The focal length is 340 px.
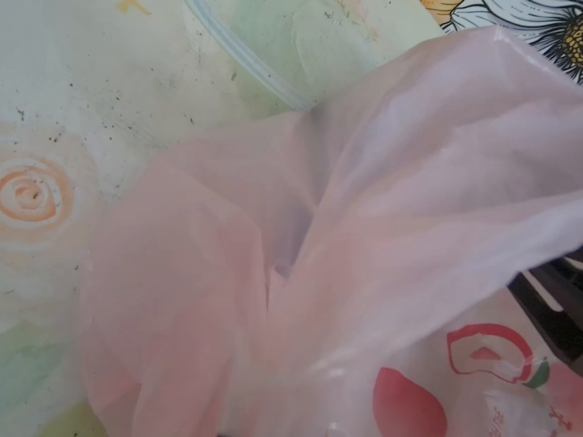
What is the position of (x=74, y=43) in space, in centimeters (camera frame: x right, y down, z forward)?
(-12.1, -9.1, 17.3)

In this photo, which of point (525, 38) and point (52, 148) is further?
point (525, 38)

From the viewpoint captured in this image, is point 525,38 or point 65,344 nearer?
point 65,344

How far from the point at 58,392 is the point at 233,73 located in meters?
0.202

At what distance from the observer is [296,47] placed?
28.5 centimetres

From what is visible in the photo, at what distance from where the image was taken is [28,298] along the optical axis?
0.450ft

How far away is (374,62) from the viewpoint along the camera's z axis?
1.140ft

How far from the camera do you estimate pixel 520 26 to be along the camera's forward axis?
0.459 metres

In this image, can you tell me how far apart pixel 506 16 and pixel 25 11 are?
1.713 ft

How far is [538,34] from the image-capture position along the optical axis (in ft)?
1.517

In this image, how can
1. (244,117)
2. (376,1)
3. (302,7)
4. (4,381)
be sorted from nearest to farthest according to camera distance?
(4,381), (244,117), (302,7), (376,1)

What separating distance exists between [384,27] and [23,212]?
38.1 cm

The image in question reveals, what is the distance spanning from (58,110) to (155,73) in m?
0.061

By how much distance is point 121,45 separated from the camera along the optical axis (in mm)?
190

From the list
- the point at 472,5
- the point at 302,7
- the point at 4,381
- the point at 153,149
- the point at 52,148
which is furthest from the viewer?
the point at 472,5

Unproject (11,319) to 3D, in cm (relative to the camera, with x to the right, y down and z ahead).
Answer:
(-11.7, 3.9, 13.3)

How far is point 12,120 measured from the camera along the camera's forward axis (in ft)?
0.484

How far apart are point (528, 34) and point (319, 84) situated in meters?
0.349

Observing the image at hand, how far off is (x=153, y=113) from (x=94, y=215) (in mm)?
67

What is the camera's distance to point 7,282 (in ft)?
0.440

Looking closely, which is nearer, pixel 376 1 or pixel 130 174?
pixel 130 174

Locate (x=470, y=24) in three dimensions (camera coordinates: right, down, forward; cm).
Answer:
(23.3, -24.3, 47.1)

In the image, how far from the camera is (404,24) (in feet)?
1.354
